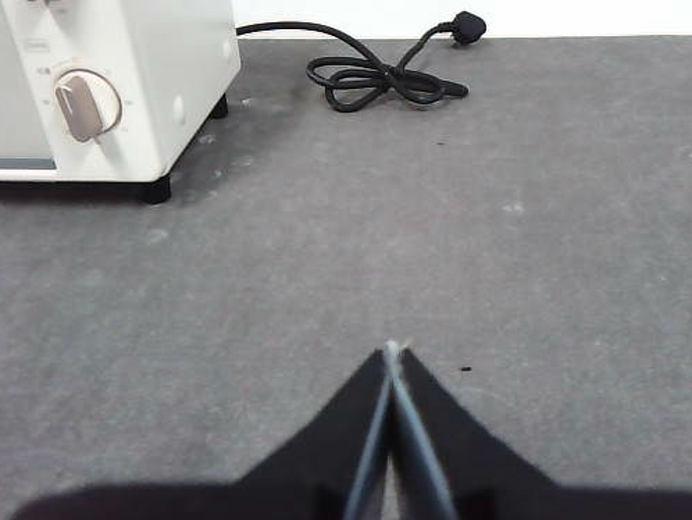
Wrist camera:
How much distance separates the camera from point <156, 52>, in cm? Approximately 37.4 cm.
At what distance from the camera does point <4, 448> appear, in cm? Approximately 26.8 cm.
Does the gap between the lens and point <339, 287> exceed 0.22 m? yes
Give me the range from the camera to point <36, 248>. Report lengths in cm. I'd estimate 38.7 cm.
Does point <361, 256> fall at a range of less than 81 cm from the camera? yes
